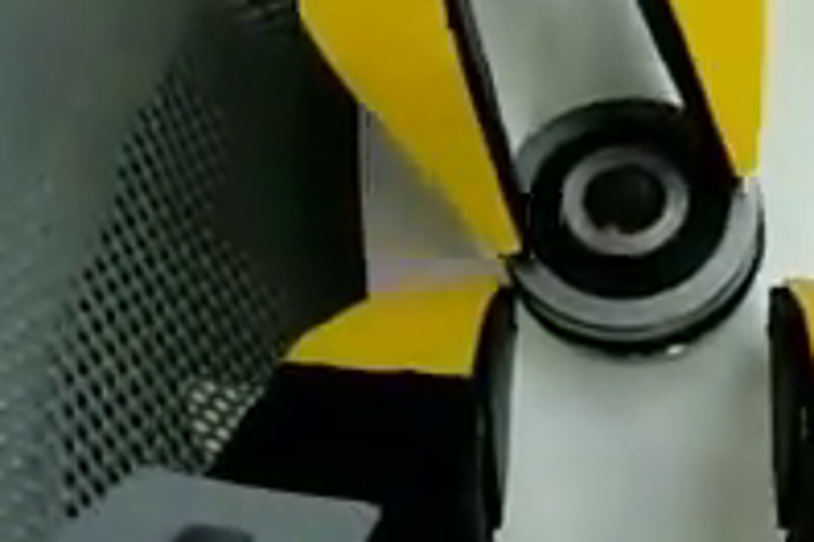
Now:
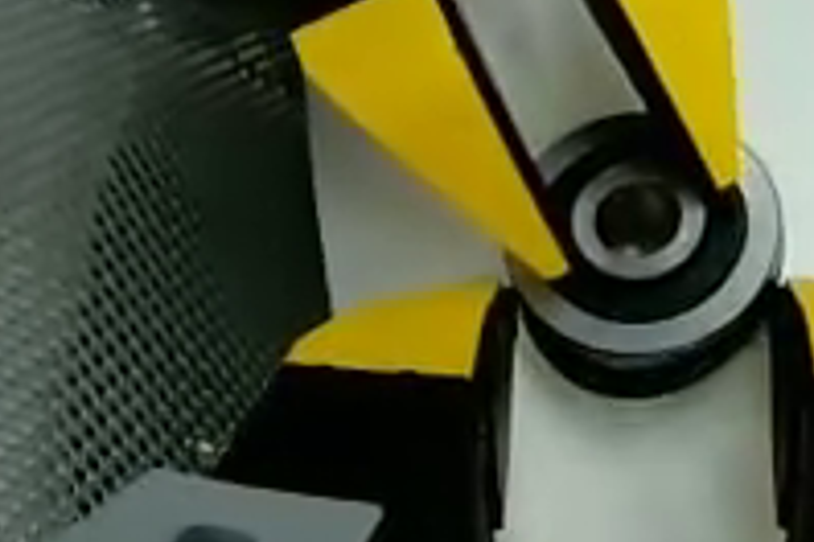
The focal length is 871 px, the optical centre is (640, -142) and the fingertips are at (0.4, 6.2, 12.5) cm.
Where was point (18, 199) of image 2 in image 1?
[47, 116]
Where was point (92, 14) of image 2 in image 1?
out of view
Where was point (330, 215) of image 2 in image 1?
[361, 164]
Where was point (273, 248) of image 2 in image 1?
[297, 191]
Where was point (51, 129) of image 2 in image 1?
[82, 52]
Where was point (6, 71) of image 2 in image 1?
out of view
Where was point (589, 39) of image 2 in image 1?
[625, 19]
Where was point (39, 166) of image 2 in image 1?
[69, 86]
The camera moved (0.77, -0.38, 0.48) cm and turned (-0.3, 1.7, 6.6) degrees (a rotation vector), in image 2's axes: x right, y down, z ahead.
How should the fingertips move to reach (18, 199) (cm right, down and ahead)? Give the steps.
Match in image 1: (47, 116)
Lens distortion: too large to triangulate
Depth ≈ 13.1 cm
Right of the camera ≈ -12.4 cm
Down from the camera ≈ 6.8 cm
From the fingertips = (right, down, depth) − fingertips = (-12.4, 6.8, 13.1) − (0.4, 6.2, 12.5) = (-12.8, 0.6, 0.6) cm
If I closed now, would that point be between the fingertips? no
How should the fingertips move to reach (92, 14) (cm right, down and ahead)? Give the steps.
Match in image 1: out of view, so can't triangulate
Depth ≈ 17.3 cm
Right of the camera ≈ -12.9 cm
Down from the camera ≈ 3.7 cm
From the fingertips = (right, down, depth) − fingertips = (-12.9, 3.7, 17.3) − (0.4, 6.2, 12.5) = (-13.3, -2.5, 4.8) cm
If I closed now, would that point be between the fingertips? no
